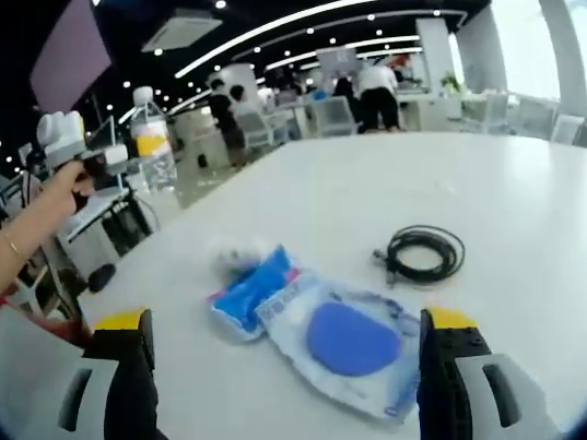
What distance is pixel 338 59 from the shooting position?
2.642 m

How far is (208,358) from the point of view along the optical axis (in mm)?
231

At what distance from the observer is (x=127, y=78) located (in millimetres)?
3028

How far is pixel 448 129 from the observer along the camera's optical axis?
2.312 metres

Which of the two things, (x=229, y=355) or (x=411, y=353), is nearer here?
(x=411, y=353)

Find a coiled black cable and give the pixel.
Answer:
[424,252]

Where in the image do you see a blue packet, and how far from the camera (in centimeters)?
[247, 290], 28.3 centimeters

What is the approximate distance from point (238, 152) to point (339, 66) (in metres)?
2.057

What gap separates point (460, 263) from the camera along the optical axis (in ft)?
0.808

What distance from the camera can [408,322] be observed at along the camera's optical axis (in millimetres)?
210

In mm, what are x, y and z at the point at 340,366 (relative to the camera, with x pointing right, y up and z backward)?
(46, -141, -188)

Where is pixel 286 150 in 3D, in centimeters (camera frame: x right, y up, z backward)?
(-3.0, 33.5, -108.0)

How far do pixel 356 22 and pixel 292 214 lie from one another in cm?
577.2

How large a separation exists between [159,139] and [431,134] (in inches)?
38.90

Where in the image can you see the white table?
[542, 194]

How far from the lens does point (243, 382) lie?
0.199 meters

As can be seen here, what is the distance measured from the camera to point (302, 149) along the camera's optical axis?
1.026 metres

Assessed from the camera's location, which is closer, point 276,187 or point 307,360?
point 307,360

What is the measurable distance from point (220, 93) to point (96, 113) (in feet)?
9.998

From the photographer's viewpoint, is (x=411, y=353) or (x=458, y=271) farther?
(x=458, y=271)
